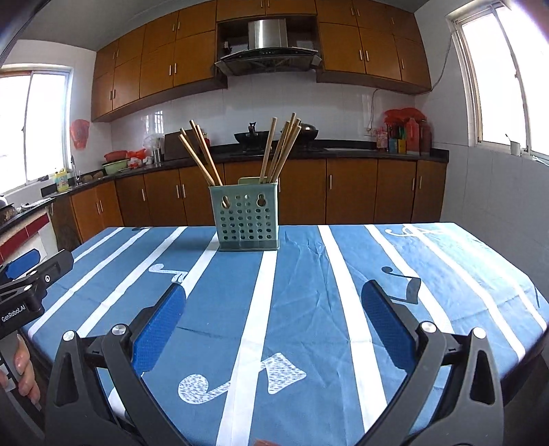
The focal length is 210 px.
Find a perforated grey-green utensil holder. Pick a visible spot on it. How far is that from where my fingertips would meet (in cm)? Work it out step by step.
Where the fingertips would meet: at (275, 281), depth: about 12.9 cm
Perforated grey-green utensil holder: at (246, 206), depth: about 39.9 cm
Forward = object depth - fingertip depth = 39.9 - 12.9 = 27.0 cm
Right of the fingertips: about -5.3 cm
Down from the fingertips: about -6.7 cm
Total distance = sqrt(forward^2 + right^2 + down^2) = sqrt(27.0^2 + (-5.3)^2 + (-6.7)^2) = 28.3 cm
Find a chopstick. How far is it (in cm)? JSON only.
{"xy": [210, 183], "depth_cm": 38.1}
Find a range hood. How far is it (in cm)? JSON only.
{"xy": [269, 53], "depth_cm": 126.6}
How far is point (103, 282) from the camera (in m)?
0.31
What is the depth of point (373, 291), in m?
0.10
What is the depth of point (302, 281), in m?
0.33
